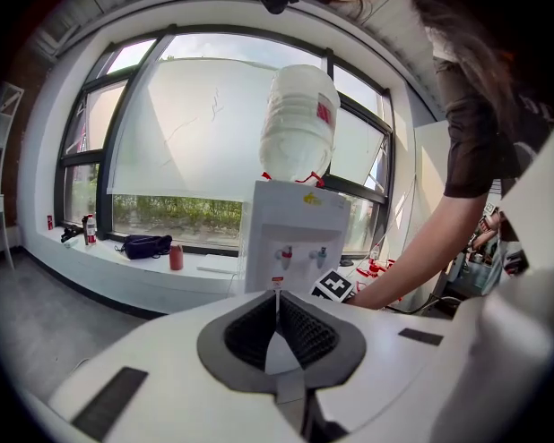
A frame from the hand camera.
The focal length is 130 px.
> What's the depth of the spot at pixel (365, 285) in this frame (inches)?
23.8 in
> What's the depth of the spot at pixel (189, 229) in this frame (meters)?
0.913 m
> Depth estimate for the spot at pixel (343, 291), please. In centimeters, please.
22.7 cm
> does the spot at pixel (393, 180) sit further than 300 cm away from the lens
no
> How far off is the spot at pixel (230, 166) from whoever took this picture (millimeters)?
883 mm
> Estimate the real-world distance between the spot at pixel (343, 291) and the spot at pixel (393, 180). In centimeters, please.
161.5 cm
